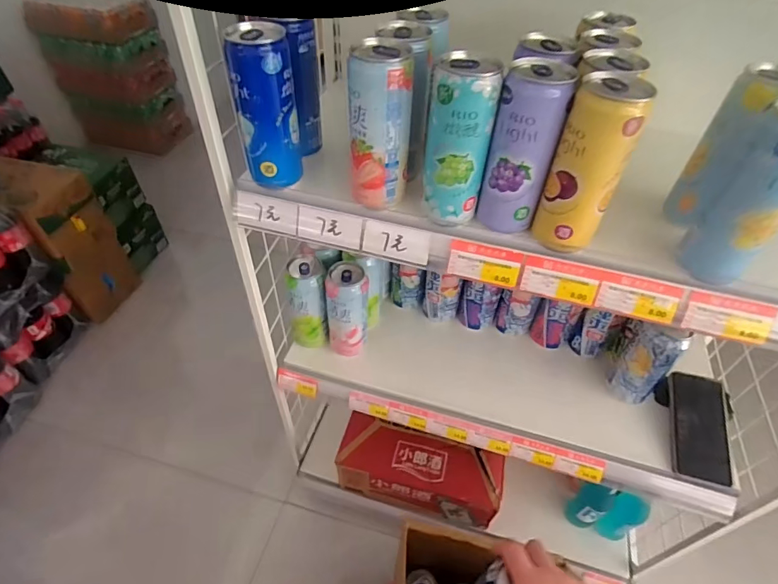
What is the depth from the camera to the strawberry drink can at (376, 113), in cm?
41.5
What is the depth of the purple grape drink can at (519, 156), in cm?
39.4
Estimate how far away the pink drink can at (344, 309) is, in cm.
71.0
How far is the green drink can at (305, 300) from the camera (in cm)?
71.9
